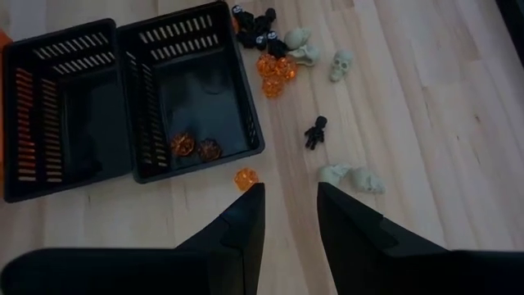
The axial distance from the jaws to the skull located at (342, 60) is 198 mm.
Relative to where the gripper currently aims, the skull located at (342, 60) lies 71 mm to the right and 45 mm up.
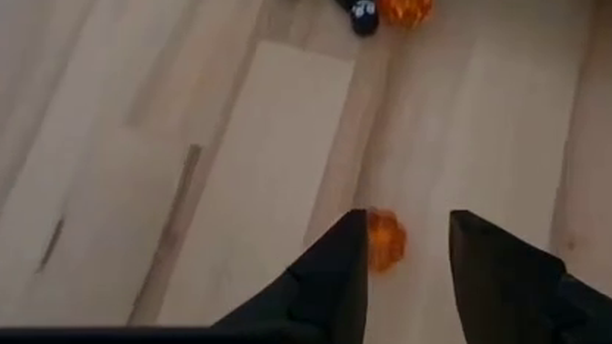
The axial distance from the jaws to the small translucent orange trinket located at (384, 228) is 67 mm.
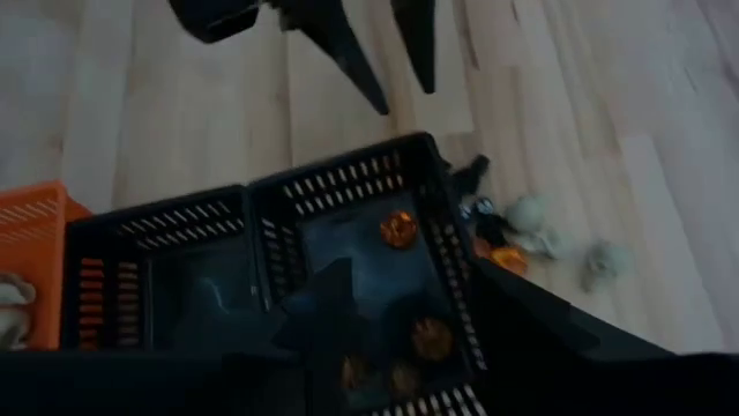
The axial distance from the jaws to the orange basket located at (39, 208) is 126 mm.
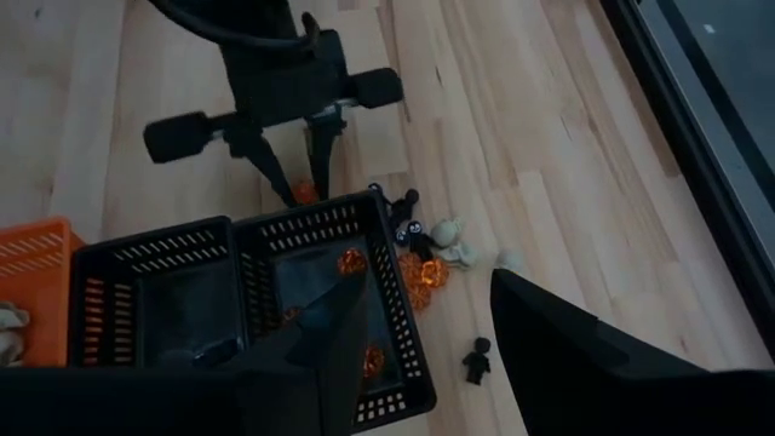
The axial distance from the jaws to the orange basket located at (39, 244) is 172 mm.
